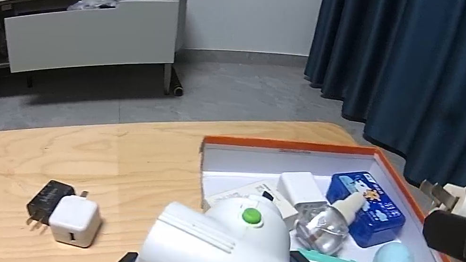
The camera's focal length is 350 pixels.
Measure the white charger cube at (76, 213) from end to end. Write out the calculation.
Actual span ≈ 4.8 cm
Edges: (67, 244), (82, 196)
Apparent span = √((82 - 67)² + (244 - 196)²) = 50 px
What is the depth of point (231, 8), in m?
1.585
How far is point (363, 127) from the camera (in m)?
1.412
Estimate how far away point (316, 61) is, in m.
1.596
